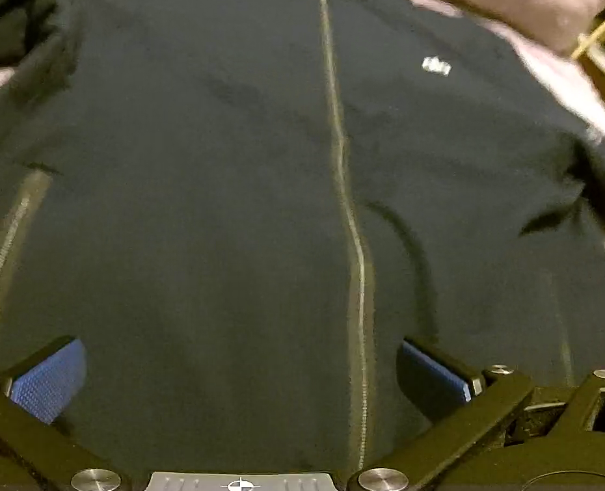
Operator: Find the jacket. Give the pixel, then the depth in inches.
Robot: 237,156, 11.3 in
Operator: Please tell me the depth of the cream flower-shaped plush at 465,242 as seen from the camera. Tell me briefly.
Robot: This image doesn't seem to have a cream flower-shaped plush in it.
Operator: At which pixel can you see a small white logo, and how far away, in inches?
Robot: 435,66, 17.8 in
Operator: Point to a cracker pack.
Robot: There isn't a cracker pack in this view.
